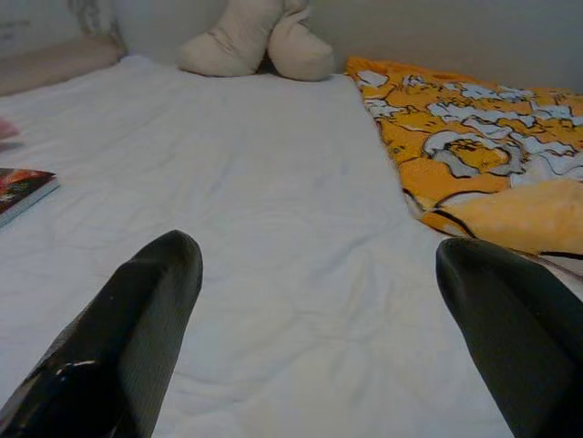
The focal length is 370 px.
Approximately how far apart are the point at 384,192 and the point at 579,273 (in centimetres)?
24.1

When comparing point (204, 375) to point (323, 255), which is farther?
point (323, 255)

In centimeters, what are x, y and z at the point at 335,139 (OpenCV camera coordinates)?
(8.3, -14.7, 69.7)

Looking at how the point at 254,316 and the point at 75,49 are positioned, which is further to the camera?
the point at 75,49

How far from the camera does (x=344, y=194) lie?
1.682 feet

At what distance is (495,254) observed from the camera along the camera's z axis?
8.3cm

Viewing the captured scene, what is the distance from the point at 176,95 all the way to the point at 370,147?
19.15 inches

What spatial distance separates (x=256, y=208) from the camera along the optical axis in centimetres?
46.5

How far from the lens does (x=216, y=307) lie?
31.8cm

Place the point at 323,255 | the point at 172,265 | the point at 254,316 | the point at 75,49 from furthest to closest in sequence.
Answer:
1. the point at 75,49
2. the point at 323,255
3. the point at 254,316
4. the point at 172,265

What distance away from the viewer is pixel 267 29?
42.53 inches

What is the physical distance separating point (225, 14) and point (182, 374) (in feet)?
3.641

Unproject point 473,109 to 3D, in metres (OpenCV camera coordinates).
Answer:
(0.450, -0.266, 0.910)

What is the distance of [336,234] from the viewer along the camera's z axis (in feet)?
1.398

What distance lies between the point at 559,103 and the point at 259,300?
1.131m

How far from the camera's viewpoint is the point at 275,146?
64.6cm

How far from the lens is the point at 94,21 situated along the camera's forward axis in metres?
1.103

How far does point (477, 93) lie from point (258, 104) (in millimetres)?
676

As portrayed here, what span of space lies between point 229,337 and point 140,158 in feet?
1.230

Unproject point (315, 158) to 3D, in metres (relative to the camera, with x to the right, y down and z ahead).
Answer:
(0.040, -0.098, 0.616)

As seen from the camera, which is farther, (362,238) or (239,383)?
(362,238)

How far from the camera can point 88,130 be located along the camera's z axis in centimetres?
64.3

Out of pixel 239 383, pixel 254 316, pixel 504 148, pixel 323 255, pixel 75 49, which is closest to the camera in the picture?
pixel 239 383
